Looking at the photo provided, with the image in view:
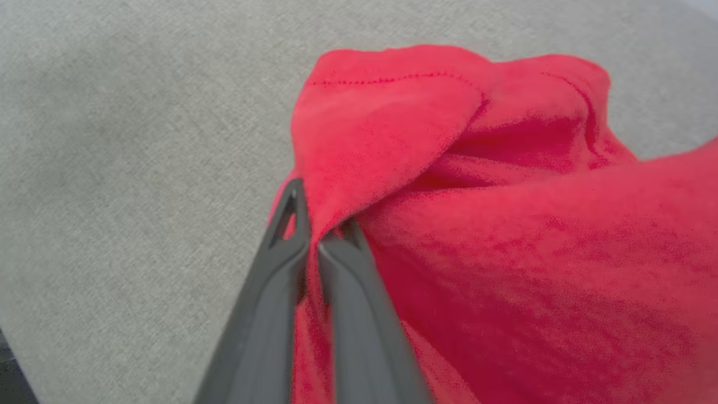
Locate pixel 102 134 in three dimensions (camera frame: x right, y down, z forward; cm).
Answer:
(-16.5, -4.3, 22.6)

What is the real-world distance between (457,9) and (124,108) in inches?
9.40

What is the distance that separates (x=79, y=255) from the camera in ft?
0.68

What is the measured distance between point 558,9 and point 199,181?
10.78 inches

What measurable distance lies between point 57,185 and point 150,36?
0.12m

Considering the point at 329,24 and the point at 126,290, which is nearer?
the point at 126,290

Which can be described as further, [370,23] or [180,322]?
[370,23]

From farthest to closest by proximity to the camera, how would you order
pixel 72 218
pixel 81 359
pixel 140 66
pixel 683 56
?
pixel 683 56 > pixel 140 66 > pixel 72 218 > pixel 81 359

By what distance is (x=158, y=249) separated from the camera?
205 millimetres

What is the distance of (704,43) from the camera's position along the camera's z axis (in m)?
0.28

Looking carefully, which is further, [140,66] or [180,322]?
[140,66]

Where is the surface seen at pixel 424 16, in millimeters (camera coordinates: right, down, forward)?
(46, -129, 265)

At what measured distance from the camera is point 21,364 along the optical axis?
0.19 m

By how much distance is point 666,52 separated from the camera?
269 millimetres

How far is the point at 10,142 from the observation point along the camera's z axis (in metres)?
0.23

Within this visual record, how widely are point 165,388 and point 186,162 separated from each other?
0.398 ft

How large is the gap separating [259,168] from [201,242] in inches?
2.05

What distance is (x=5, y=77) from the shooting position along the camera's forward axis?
0.24m

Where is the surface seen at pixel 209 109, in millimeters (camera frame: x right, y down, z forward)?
(-95, -59, 230)

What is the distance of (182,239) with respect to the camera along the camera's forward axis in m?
0.21

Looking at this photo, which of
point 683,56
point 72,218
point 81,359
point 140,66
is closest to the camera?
point 81,359

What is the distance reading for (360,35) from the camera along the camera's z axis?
255mm

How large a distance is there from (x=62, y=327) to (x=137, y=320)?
0.04 m
